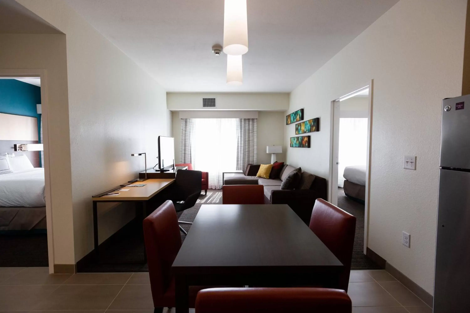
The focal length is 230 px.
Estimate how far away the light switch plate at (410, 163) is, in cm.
196.6
